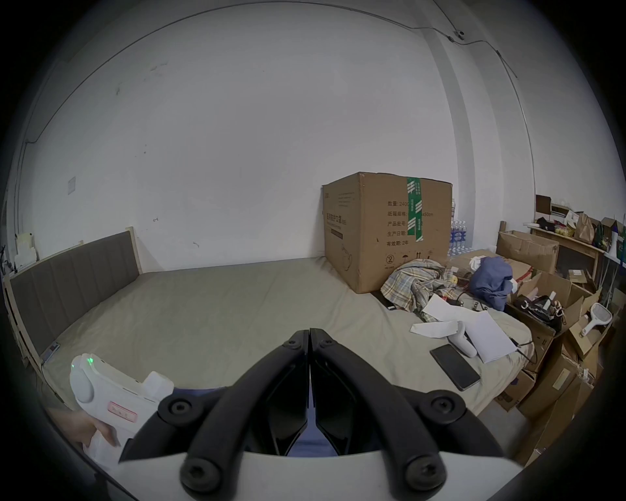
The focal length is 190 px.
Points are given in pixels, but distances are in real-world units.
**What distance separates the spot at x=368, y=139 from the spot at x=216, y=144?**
~1.075 m

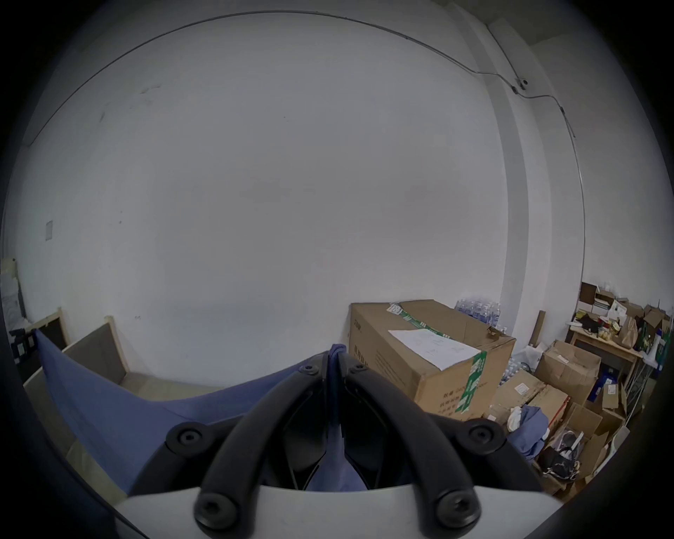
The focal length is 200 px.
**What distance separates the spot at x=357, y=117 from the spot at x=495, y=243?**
~1.387 m

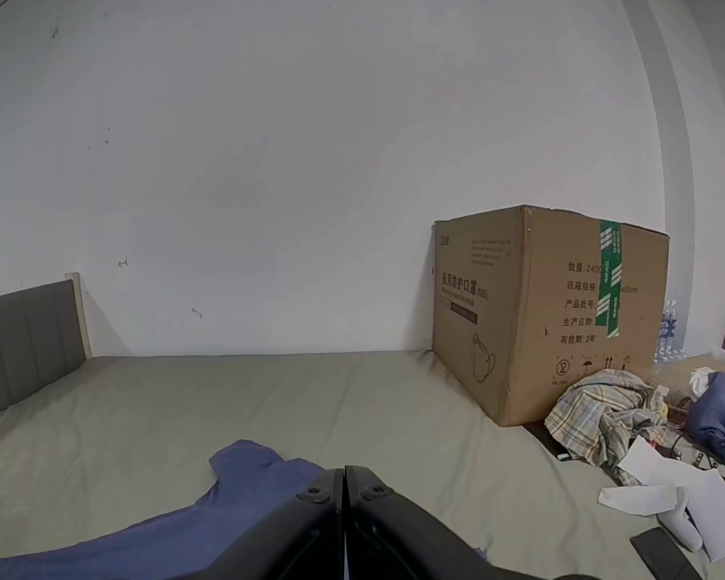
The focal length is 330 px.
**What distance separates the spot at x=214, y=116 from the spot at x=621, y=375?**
~1.541 m

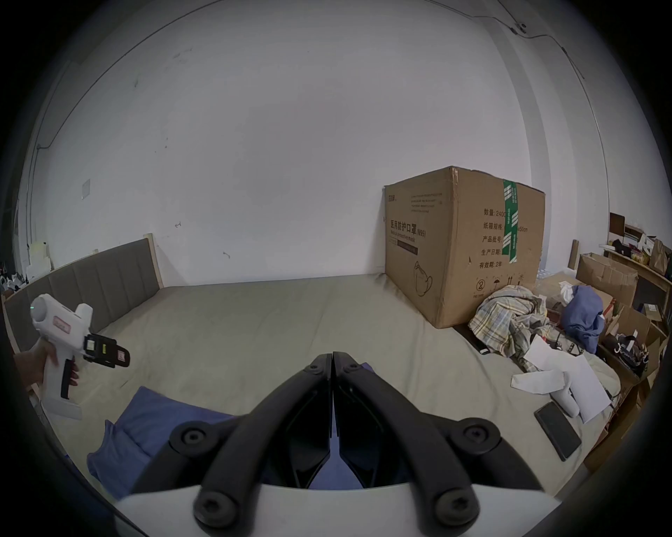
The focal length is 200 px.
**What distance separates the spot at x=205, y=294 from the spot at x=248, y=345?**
~0.582 m

